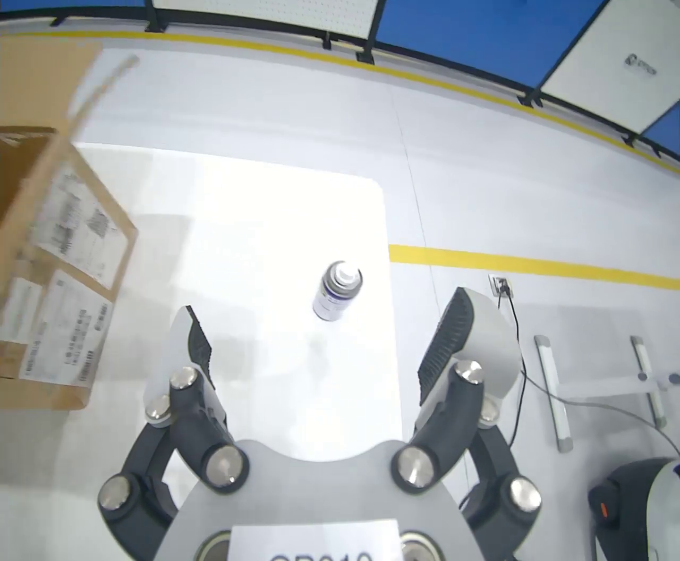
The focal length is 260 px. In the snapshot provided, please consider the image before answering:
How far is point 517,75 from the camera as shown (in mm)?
1929

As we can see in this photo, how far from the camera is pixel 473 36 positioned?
170.9 cm

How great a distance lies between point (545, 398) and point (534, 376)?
0.09 m

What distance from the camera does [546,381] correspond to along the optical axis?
1.03m

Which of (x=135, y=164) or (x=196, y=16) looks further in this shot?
(x=196, y=16)

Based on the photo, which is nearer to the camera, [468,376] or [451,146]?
[468,376]

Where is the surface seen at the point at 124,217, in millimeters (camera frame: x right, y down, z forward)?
(-263, -85, 320)

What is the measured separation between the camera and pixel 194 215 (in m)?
0.38

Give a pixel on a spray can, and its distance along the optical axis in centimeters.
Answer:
[337, 292], 26.4 centimeters

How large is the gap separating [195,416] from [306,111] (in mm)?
1797

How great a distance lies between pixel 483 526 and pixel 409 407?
3.105 feet

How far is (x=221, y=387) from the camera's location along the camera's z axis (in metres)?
0.30

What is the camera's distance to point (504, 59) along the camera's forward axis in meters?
1.83

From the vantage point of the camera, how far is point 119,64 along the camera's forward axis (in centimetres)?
139.3

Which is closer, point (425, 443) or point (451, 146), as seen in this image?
point (425, 443)

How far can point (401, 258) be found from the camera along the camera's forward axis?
3.891 feet

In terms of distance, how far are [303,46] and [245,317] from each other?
7.711 ft

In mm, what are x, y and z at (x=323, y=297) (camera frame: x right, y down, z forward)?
(-9, 19, 299)
